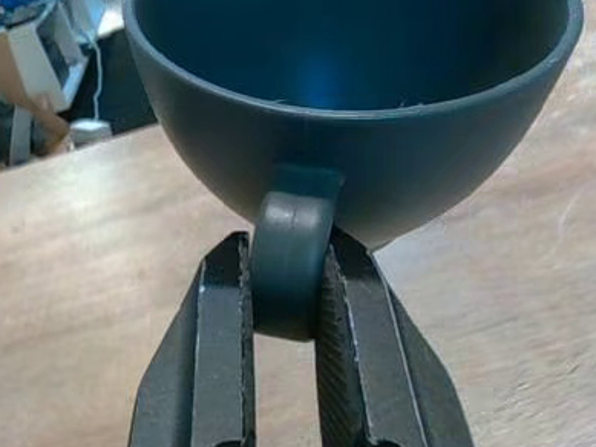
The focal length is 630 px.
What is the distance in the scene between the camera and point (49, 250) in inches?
15.70

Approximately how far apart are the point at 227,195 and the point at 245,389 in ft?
0.180

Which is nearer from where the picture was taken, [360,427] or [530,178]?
[360,427]

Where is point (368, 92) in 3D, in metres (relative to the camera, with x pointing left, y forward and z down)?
(-0.019, 0.173, -0.036)

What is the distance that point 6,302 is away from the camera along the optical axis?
36.1cm

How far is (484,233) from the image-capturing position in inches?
12.50

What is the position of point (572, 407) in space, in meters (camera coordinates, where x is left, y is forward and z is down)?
(-0.093, 0.231, 0.062)

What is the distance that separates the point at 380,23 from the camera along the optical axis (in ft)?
0.535

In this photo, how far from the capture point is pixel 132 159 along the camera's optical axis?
479 millimetres

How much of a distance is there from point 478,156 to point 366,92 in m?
0.073

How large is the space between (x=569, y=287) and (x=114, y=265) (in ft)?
0.785

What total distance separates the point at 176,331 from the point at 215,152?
35 millimetres

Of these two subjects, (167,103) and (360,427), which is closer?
(360,427)

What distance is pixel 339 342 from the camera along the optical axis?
8.2 centimetres

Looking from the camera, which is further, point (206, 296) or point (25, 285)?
point (25, 285)

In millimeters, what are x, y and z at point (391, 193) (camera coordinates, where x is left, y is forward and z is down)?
(-15, 105, -5)

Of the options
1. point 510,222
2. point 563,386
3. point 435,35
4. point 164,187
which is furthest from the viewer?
point 164,187

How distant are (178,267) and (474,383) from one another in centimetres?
17.2

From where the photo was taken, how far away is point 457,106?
93 millimetres

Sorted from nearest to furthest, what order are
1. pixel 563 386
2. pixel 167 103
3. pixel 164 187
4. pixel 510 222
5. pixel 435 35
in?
pixel 167 103 < pixel 435 35 < pixel 563 386 < pixel 510 222 < pixel 164 187

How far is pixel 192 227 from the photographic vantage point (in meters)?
0.382

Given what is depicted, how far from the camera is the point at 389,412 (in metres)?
0.072

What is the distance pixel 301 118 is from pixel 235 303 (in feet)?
0.092
